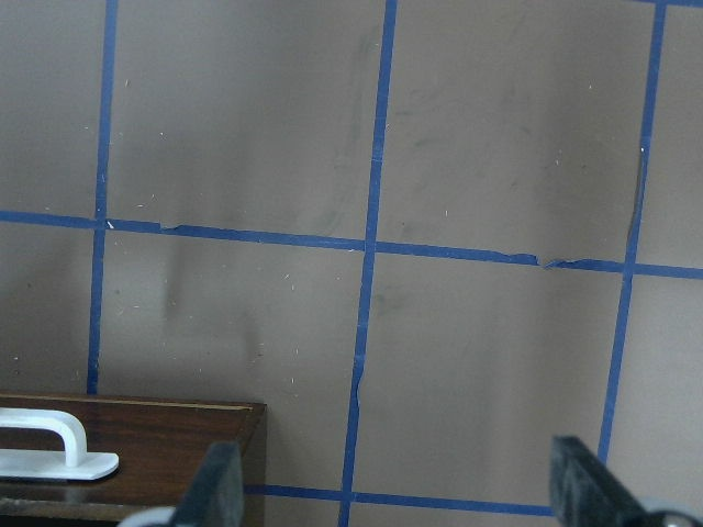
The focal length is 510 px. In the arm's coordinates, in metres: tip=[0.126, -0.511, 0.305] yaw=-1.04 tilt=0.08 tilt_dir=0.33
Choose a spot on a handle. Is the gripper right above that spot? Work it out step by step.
Handle: pixel (44, 418)
Going straight down, the gripper lands at: (365, 318)
Offset right in the picture ≈ -0.222 m
Offset up in the picture ≈ -0.047 m
Picture right, in the arm's axes = (cos(yaw), sin(yaw)) = (cos(-1.04), sin(-1.04)) = (0.506, -0.862)
Picture up, in the arm's axes = (-sin(yaw), cos(yaw)) = (0.862, 0.506)
Move = offset right * picture right + offset up * picture up = -0.222 * (0.506, -0.862) + (-0.047) * (0.862, 0.506) = (-0.153, 0.168) m
Target = tip + move = (0.126, -0.511) + (-0.153, 0.168) = (-0.027, -0.343) m
Distance to move = sqrt((-0.153)^2 + 0.168^2) = 0.227 m
Lined up (within 0.02 m)? 0.227 >= 0.02, so no
